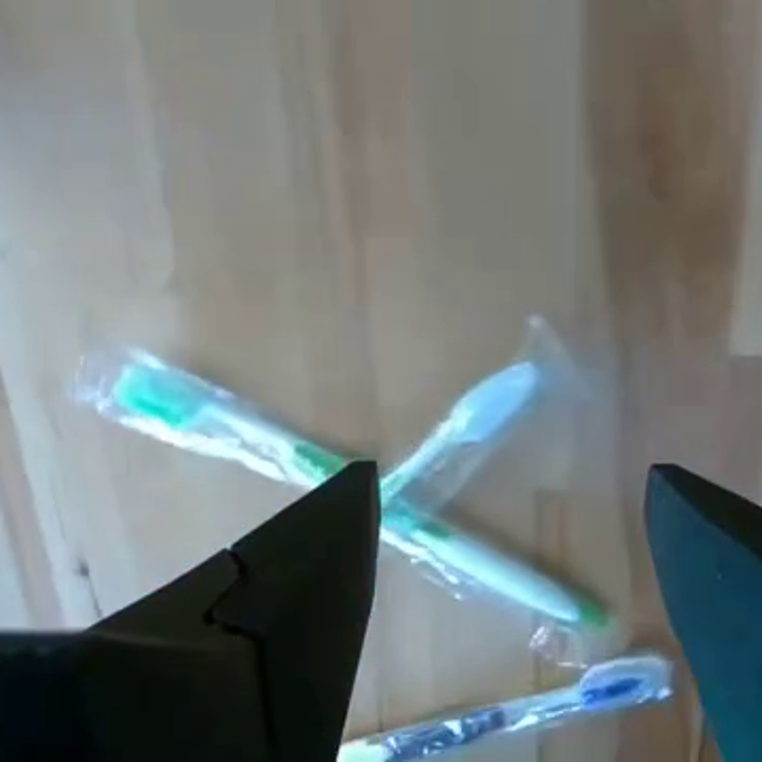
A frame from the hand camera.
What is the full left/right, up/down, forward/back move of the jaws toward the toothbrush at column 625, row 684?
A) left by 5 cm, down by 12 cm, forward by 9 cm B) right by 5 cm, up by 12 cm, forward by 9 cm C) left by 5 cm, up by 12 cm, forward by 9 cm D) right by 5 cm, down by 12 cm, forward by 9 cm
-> D
